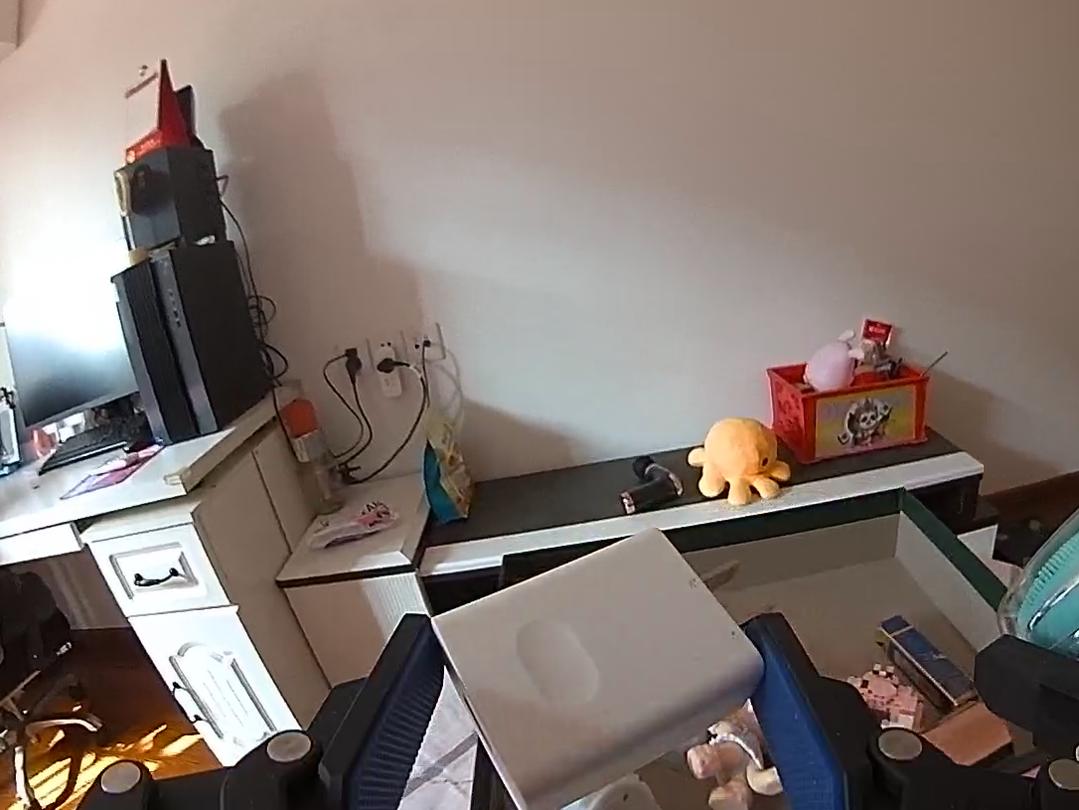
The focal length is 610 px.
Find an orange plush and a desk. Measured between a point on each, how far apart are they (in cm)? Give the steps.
Orange plush: at (737, 459), depth ≈ 116.5 cm
Desk: at (106, 499), depth ≈ 84.0 cm
Difference in the image plane ≈ 114.7 cm
Depth difference = 116.5 − 84.0 = 32.5 cm
Total distance = √(difference in the image plane² + depth difference²) = √(114.7² + 32.5²) = 119.2 cm
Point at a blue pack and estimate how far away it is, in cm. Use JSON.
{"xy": [926, 658], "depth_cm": 28.9}
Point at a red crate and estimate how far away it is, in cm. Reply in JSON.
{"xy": [851, 409], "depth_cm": 122.5}
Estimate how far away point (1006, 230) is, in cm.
129.7
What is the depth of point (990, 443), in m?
1.524
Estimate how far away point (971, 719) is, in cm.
21.5
